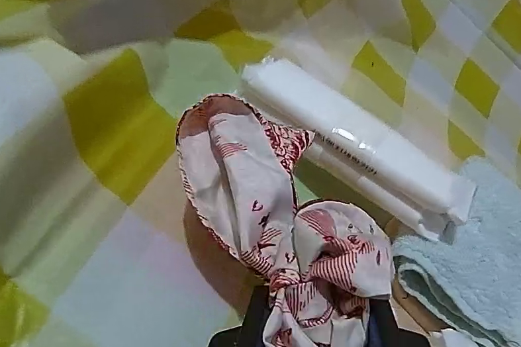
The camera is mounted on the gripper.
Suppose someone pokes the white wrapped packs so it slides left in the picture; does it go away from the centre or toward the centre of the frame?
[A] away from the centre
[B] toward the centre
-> B
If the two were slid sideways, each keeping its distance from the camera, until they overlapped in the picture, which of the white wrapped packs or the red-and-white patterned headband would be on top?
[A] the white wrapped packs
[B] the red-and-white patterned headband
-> B
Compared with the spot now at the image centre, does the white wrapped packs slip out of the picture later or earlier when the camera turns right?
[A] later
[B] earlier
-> A
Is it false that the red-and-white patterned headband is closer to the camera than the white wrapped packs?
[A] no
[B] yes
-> A
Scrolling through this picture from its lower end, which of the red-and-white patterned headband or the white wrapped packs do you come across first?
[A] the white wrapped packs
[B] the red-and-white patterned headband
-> B
